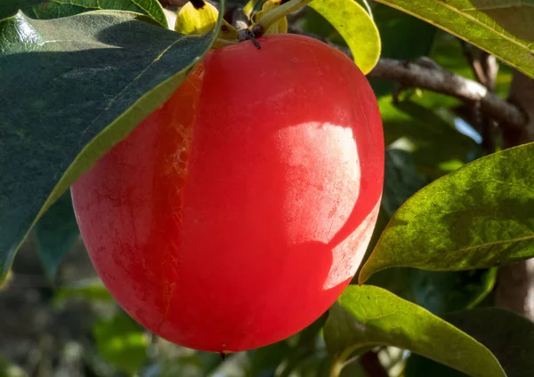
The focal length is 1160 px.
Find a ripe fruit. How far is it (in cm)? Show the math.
Location: (240, 197)
Endpoints: (133, 317), (355, 67)
Span in the image = sqrt((355 - 133)^2 + (317 - 67)^2) = 334 px
True span: about 7.8 cm
Depth = focal length * true span / span in the image = 1160 * 7.8 / 334 = 27.1 cm
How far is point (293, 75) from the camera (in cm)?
27.4
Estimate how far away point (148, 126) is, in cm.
27.1
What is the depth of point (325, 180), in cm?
27.0
